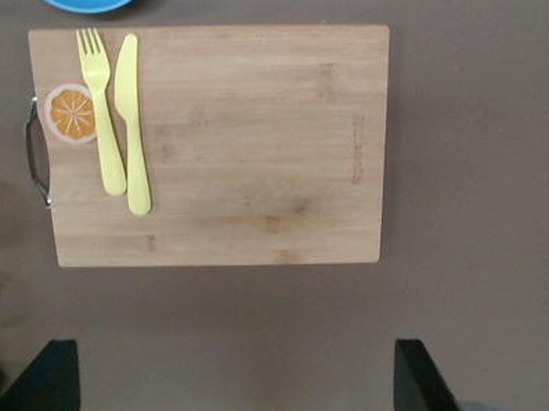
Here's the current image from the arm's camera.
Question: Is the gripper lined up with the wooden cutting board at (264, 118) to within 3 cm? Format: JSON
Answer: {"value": false}

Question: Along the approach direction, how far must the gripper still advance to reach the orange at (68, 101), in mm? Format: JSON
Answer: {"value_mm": 344}

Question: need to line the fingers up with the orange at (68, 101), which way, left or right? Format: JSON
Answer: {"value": "left"}

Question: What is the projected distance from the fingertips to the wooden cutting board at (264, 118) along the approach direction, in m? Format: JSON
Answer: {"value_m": 0.353}

